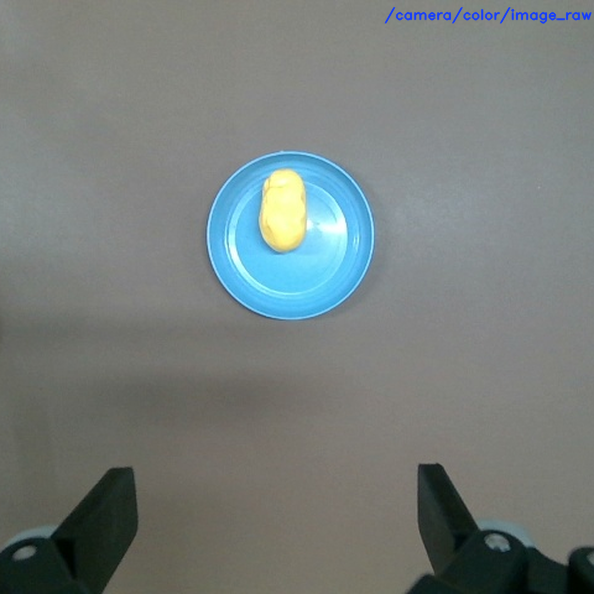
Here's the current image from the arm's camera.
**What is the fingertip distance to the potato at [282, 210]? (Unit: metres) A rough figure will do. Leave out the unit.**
0.40

